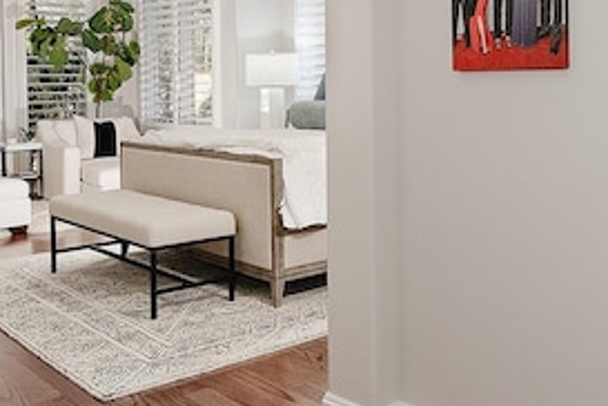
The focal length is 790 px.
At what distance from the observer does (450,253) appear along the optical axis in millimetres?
2245

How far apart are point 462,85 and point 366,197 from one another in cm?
43

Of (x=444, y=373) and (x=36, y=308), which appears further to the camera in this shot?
(x=36, y=308)

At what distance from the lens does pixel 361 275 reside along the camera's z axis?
2373mm

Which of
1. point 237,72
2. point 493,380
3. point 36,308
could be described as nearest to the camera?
point 493,380

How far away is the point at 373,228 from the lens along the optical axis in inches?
91.6

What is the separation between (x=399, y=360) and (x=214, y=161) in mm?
2195

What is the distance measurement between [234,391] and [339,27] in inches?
58.5

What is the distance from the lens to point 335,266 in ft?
8.09

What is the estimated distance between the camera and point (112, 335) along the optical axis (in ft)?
12.1

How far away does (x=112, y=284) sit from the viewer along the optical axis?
14.9 ft

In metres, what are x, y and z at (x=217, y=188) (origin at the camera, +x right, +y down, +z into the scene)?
(-0.47, -0.09, 4.36)

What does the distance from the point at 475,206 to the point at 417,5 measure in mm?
597

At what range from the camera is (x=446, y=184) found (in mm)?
2232

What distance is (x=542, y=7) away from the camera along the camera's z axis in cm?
190

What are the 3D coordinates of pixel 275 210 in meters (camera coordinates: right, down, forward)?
(-0.14, 0.03, 3.99)

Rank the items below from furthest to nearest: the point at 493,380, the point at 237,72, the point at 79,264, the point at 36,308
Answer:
1. the point at 237,72
2. the point at 79,264
3. the point at 36,308
4. the point at 493,380

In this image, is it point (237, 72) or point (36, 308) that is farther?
point (237, 72)

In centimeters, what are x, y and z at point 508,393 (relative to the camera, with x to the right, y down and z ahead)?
(54, 49, 214)

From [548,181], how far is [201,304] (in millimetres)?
2507

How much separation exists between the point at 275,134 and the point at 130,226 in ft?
3.62

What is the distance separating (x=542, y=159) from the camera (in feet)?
6.48

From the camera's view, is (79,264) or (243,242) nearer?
(243,242)
